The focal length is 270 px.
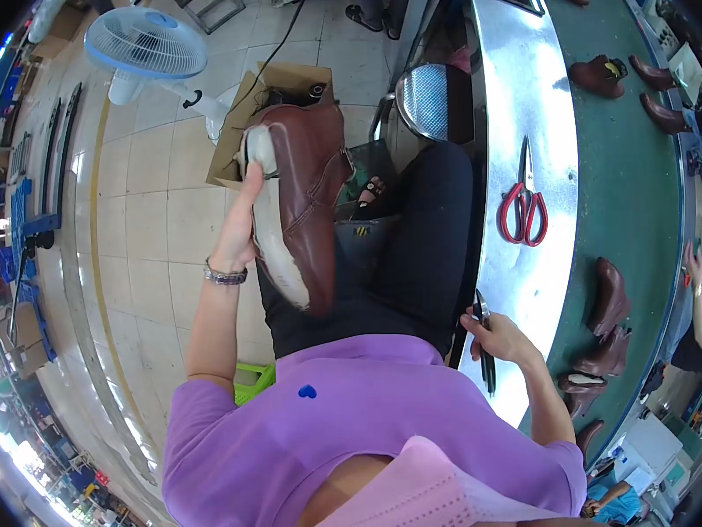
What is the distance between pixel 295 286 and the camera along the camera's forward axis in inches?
11.93

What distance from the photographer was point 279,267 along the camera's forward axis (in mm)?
299

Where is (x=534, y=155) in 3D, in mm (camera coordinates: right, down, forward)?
(335, -199, 380)

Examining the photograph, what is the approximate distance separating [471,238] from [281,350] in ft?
1.269

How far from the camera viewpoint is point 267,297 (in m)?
0.485

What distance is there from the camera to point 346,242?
53.0cm

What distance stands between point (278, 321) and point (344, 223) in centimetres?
22.8

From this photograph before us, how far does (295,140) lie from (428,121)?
55.1cm

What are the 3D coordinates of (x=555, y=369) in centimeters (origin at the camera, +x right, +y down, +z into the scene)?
(50.4, 25.9, 48.2)

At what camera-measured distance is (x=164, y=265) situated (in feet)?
4.079

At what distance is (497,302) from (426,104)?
0.544 meters

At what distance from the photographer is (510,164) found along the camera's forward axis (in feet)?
1.285

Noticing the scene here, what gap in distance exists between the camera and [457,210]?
441 mm

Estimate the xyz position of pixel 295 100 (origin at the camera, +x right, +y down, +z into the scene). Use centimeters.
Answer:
(-21.8, -63.1, 89.2)

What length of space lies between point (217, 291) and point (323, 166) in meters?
0.194

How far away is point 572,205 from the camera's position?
0.390 m

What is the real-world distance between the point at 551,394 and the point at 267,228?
424 mm

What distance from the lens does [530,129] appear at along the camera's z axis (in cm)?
37.3
